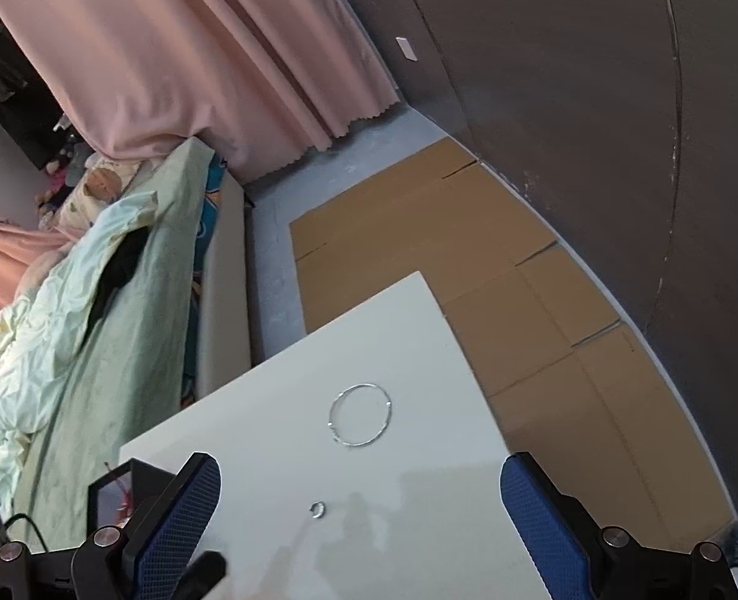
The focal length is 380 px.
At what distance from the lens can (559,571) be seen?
62 millimetres

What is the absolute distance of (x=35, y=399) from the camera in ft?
1.99

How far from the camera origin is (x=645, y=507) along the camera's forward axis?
427mm

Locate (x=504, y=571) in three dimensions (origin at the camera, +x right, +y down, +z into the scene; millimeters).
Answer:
(80, 151, 167)

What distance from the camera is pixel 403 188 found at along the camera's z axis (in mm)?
1205

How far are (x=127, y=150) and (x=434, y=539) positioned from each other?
1638mm

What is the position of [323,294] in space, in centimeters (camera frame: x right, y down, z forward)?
(-12.9, -1.7, 107.9)

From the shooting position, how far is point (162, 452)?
360 mm

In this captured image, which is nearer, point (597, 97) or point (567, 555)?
point (567, 555)

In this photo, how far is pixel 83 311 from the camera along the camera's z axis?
68.3 cm

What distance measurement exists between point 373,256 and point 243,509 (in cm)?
85.9

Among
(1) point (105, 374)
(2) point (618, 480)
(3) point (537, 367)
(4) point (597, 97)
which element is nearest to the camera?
(4) point (597, 97)

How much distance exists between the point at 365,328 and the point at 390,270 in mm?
692

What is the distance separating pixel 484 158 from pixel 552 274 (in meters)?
0.48

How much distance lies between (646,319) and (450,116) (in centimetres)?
88.5

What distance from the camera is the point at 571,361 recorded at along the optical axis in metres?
0.64

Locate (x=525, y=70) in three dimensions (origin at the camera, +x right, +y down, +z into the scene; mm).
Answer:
(273, -414, 544)

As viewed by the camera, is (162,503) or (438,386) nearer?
(162,503)

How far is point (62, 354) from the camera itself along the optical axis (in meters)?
0.65

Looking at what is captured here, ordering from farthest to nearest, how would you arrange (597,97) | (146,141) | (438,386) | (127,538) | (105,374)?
(146,141)
(105,374)
(597,97)
(438,386)
(127,538)

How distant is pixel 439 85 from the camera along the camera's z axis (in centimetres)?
103.3

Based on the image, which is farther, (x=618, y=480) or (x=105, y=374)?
(x=105, y=374)

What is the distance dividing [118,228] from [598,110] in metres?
0.97
